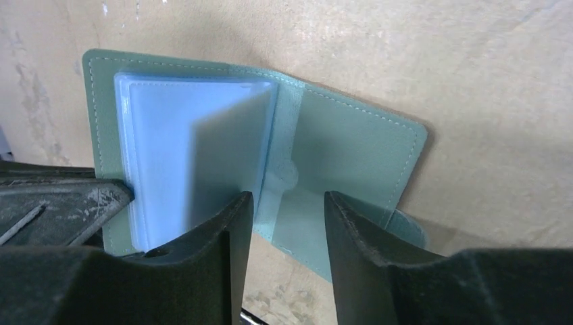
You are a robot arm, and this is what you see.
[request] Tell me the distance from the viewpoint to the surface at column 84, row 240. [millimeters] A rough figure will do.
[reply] 138 mm.
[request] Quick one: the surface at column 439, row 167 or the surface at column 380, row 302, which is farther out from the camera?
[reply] The surface at column 439, row 167.
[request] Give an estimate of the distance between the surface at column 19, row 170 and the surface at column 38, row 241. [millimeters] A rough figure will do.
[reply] 34 mm.
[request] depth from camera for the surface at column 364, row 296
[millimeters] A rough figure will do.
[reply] 66 mm.
